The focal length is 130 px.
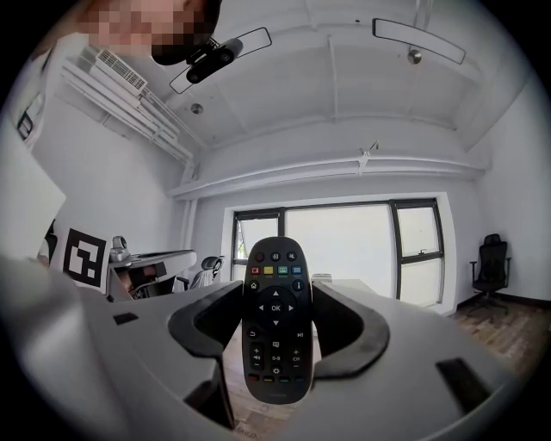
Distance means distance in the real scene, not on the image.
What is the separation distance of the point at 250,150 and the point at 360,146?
5.672 ft

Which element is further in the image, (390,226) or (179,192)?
(179,192)

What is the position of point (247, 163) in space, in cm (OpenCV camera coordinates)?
(-49.4, -91.7, 199.8)

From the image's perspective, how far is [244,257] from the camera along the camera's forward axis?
2401 millimetres

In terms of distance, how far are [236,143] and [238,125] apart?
34.7 cm

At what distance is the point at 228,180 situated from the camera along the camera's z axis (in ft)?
5.66

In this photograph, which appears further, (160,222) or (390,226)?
(160,222)

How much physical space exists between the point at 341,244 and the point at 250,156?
1.98m

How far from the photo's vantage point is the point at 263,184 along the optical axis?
1.91 metres

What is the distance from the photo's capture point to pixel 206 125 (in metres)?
1.98

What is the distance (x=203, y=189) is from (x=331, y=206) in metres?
2.02

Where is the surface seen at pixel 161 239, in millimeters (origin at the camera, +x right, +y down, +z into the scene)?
(-2106, 374, 1875)

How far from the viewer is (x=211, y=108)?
66.13 inches

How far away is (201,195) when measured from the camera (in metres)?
1.96

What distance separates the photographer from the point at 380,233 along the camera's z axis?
1606 mm

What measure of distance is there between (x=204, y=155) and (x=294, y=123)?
199.2cm

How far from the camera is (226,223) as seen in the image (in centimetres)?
211.9

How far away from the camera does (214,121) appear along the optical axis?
6.351 feet

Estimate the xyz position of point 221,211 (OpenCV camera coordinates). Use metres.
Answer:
(-0.955, -0.133, 2.107)

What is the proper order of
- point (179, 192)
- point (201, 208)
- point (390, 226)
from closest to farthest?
point (390, 226)
point (179, 192)
point (201, 208)

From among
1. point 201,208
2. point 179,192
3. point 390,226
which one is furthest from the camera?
point 201,208

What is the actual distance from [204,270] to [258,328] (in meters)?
1.25
